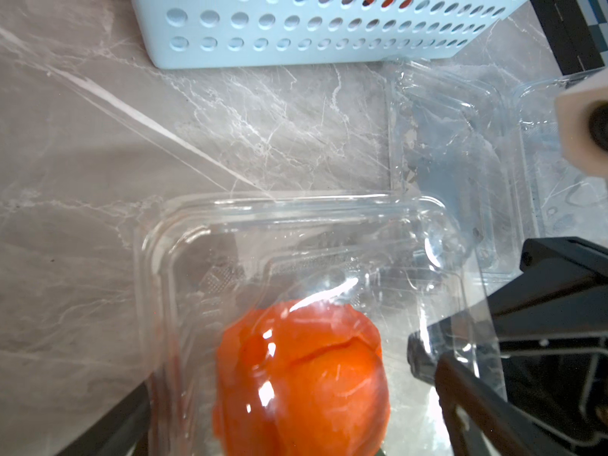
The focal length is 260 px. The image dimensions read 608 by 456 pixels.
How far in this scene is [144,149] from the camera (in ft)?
0.461

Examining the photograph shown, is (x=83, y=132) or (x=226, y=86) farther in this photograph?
(x=226, y=86)

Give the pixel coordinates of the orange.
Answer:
(303, 378)

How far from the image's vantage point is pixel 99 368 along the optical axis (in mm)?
120

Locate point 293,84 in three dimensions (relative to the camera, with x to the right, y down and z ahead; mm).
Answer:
(-7, -95, 180)

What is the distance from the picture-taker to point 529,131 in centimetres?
28.2

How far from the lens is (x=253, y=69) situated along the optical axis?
17.1 cm

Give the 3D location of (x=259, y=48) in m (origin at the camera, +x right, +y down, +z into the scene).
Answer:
(-0.027, -0.102, 0.154)

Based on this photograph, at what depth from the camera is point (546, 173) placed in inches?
11.04

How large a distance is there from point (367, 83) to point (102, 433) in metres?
0.232

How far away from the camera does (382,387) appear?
4.04 inches

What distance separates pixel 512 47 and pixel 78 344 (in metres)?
0.476

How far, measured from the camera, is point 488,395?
7.2 cm

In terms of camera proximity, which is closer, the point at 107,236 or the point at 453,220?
the point at 107,236

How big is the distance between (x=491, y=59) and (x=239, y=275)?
0.348m

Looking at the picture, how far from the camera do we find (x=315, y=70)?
0.189 meters

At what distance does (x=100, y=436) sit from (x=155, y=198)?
102mm

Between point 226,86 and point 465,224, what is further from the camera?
point 465,224
